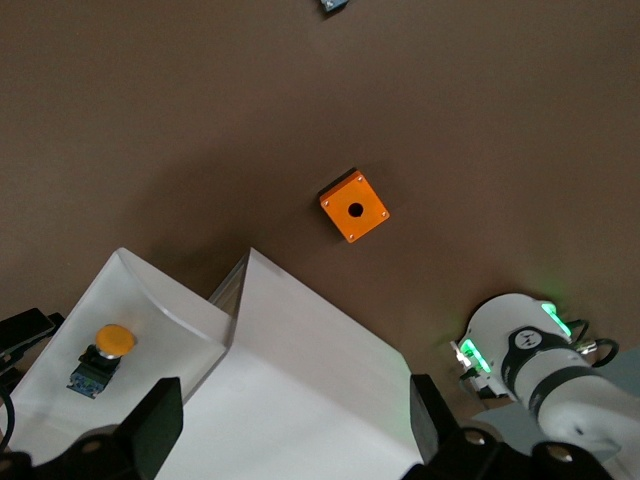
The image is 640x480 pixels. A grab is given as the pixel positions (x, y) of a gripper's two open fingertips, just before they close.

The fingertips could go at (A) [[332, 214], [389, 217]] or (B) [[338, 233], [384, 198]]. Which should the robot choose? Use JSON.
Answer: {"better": "B", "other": "finger_hits_object"}

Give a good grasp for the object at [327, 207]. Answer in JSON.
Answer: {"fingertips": [[328, 220], [377, 186]]}

